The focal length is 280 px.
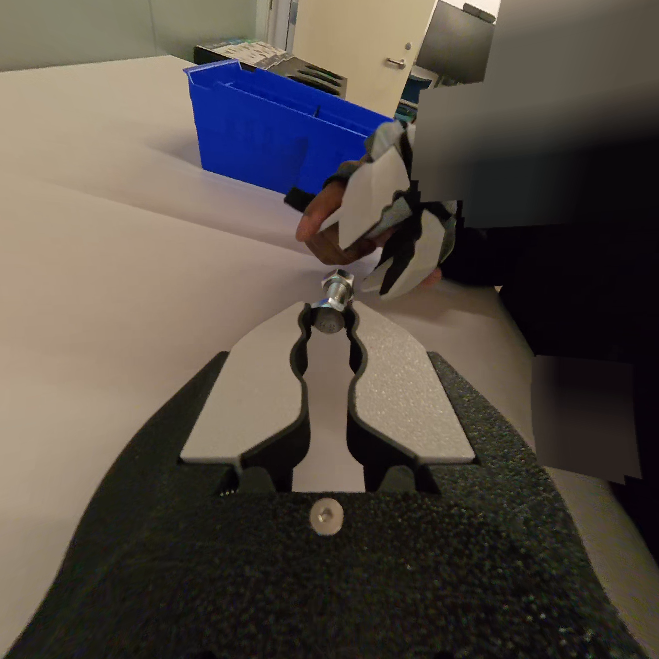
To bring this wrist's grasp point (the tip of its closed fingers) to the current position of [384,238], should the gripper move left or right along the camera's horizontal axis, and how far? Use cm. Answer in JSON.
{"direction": "right", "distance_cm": 4.7}

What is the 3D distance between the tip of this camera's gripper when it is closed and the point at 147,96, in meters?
0.652

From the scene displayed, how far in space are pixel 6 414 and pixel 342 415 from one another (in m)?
0.182

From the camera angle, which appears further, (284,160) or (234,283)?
(284,160)

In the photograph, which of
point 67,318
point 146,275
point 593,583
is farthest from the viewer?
point 146,275

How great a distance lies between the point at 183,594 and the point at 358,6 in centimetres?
300.8

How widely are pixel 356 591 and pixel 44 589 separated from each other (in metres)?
0.146

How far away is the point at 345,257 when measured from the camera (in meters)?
0.250

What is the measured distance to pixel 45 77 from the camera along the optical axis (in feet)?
1.439

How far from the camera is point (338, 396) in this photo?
0.662 ft

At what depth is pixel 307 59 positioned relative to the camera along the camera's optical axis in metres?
2.171

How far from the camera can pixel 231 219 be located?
1.048 feet

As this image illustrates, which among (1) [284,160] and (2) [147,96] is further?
(2) [147,96]

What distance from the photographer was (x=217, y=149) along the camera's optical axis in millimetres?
359

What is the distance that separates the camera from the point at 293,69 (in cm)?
114.9

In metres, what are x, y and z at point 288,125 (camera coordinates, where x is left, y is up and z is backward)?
(0.049, 0.242, -0.329)

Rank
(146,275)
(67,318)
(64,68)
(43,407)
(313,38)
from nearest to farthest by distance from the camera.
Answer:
(43,407)
(67,318)
(146,275)
(64,68)
(313,38)

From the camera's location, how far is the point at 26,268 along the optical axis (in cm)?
20.0

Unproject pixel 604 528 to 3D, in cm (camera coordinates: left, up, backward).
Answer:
(-18.9, -13.6, -18.9)

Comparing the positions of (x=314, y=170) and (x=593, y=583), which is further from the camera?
(x=314, y=170)

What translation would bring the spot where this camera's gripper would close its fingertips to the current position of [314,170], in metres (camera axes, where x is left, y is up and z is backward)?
(0.020, 0.202, -0.225)

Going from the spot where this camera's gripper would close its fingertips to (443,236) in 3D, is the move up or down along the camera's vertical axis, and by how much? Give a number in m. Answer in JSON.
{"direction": "up", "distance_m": 0.058}

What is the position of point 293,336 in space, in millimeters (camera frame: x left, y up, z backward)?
(13, -3, -102)

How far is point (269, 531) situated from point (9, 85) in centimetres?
66.9

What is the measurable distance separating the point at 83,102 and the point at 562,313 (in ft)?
2.299

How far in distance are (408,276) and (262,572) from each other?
0.462 feet

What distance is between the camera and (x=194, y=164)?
15.06 inches
